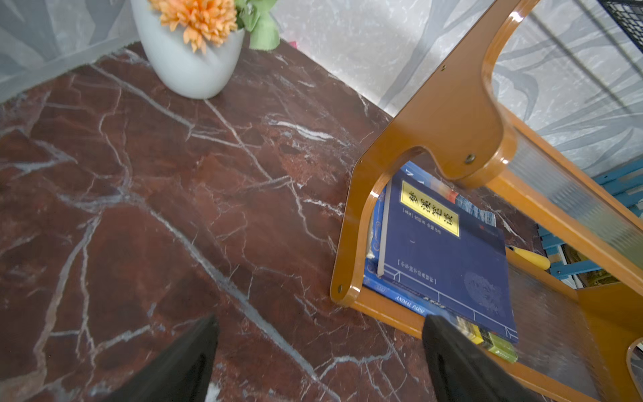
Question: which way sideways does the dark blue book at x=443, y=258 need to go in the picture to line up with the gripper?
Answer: left

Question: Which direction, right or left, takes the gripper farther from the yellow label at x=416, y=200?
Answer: left

